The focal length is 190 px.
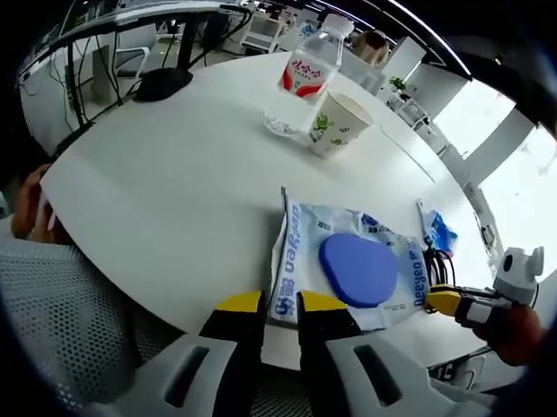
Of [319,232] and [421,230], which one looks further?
[421,230]

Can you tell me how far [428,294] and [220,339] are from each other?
232 millimetres

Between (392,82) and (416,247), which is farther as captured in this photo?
(392,82)

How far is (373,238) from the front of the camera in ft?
0.649

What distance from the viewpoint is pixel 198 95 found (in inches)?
9.00

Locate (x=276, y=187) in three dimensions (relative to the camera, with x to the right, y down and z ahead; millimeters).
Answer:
(-2, -21, 193)

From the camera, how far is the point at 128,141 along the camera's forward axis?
149mm

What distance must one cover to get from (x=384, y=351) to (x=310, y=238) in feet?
0.415

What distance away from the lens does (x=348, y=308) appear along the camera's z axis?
14.6cm

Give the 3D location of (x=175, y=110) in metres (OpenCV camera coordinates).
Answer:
(-0.134, -0.127, 0.196)

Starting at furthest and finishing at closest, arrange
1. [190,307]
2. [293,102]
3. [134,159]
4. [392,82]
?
[392,82] → [293,102] → [134,159] → [190,307]

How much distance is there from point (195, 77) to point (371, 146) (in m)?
0.376

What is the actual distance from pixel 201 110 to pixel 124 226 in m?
0.176

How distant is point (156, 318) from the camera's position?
0.308 feet

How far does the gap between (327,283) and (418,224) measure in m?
0.259

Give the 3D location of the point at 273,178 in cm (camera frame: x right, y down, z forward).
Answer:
(-0.5, -3.2, 19.9)

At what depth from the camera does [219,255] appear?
13.7 cm

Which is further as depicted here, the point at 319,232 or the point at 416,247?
the point at 416,247

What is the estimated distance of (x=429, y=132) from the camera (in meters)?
2.416

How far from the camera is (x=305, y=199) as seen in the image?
0.200 metres

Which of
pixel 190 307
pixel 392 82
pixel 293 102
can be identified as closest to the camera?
pixel 190 307

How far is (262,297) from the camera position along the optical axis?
9.9 centimetres

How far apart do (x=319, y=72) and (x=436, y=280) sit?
1.197ft
